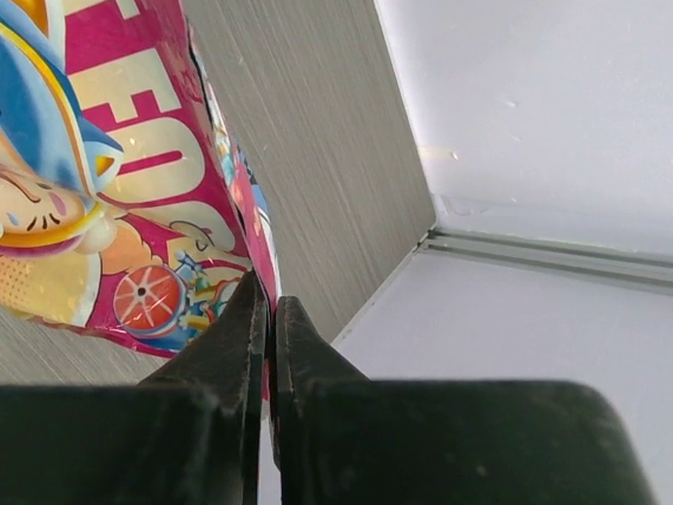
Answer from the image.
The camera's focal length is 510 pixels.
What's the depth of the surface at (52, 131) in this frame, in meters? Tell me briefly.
The surface at (52, 131) lies at roughly 0.120 m from the camera.
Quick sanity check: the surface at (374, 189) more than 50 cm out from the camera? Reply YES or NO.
YES
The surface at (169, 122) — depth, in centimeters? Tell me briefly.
The distance from the camera to the surface at (169, 122) is 11.7 cm.
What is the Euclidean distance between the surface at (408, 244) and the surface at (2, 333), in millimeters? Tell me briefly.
Going straight from the surface at (408, 244) to the surface at (2, 333) covers 486 mm.
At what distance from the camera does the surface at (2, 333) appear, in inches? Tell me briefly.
Along the camera's viewing axis, the surface at (2, 333) is 13.0 in out.
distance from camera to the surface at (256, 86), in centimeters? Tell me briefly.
Measured from the camera, the surface at (256, 86) is 46.4 cm away.
